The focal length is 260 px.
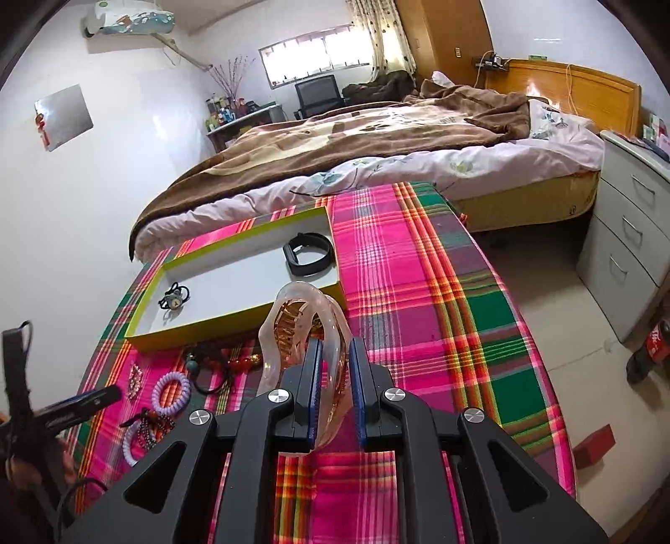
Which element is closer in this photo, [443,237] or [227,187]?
[443,237]

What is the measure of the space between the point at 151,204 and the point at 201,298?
0.779 meters

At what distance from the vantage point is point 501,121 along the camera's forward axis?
732 millimetres

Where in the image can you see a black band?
(309, 254)

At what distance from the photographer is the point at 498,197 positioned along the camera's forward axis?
59.6cm

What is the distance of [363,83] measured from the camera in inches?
78.06

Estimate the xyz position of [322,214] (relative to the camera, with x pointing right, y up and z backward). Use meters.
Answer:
(-0.014, 0.086, -0.327)

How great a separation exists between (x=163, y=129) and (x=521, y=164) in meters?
2.375

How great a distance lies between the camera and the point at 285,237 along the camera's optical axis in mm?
340

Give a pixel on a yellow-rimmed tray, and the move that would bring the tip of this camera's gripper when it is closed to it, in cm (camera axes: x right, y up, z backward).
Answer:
[201, 331], offset (-13.4, -1.4, -10.4)

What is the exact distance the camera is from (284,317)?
5.53 inches

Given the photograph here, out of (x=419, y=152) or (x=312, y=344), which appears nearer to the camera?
(x=312, y=344)

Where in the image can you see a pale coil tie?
[133,445]

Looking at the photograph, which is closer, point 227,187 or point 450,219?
point 450,219

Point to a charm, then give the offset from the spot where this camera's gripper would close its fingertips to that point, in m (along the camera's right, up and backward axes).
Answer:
(174, 298), offset (-0.206, 0.014, -0.158)

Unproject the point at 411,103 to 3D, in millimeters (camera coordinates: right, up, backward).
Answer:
(587, 1332, -1532)

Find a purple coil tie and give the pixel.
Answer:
[171,392]

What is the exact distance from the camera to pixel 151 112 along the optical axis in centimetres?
134.8

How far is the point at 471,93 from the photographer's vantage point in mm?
1070

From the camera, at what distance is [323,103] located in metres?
2.210

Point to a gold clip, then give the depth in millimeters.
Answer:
(135, 378), 231 millimeters

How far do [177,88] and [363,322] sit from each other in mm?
2774

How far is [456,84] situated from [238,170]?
177.2 cm
